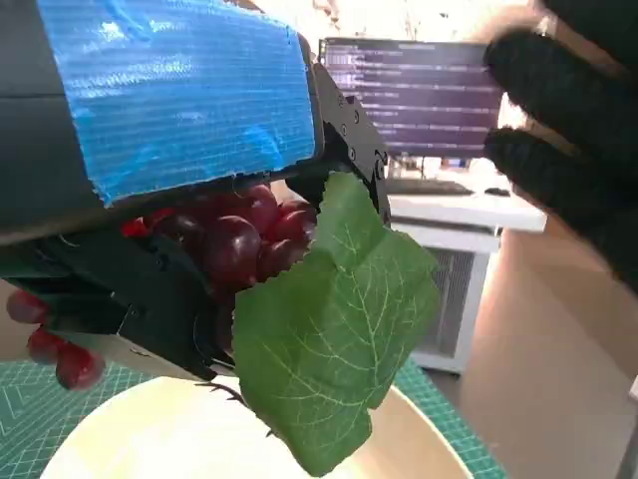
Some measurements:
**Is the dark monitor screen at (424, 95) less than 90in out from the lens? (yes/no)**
yes

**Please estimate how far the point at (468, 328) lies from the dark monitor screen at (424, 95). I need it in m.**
0.844

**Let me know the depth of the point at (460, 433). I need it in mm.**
331

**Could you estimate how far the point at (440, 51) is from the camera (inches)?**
46.8

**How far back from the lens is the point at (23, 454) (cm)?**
28.9

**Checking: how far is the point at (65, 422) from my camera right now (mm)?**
321

